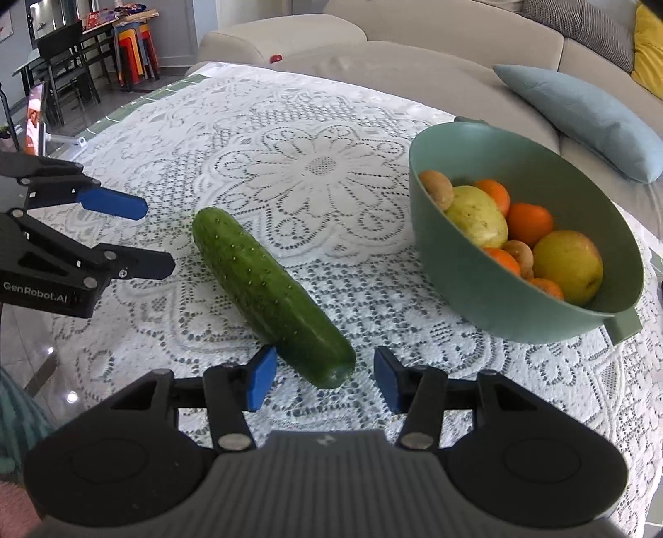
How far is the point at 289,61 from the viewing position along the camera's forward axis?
64.1 cm

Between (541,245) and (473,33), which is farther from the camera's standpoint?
(473,33)

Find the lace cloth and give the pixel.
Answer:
(290,137)

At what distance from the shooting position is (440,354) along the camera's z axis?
186 millimetres

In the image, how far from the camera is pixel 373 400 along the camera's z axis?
6.63 inches

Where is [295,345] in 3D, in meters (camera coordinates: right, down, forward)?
(-0.014, 0.031, 0.142)

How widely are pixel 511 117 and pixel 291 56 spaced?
0.60m

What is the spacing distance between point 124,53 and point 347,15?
6.535 feet

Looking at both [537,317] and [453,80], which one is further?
[453,80]

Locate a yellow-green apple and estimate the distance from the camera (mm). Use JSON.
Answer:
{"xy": [568, 267], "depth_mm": 170}

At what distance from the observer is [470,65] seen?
0.66m

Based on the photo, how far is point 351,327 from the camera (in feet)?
0.65

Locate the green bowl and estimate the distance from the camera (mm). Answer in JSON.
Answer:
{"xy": [489, 298], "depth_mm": 146}

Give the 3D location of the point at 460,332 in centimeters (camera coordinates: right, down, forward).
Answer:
(9.1, 3.7, 19.6)

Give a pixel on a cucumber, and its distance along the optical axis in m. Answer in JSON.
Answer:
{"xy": [272, 296], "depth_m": 0.151}

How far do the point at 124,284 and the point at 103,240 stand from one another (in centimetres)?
7.4

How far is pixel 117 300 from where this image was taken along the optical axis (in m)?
0.20

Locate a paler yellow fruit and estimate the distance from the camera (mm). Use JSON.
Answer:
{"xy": [477, 217], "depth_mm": 180}

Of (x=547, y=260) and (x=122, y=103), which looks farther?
(x=122, y=103)

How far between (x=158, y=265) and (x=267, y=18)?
119.87 inches

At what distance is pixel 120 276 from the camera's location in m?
0.14

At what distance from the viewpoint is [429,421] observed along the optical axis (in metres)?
0.06
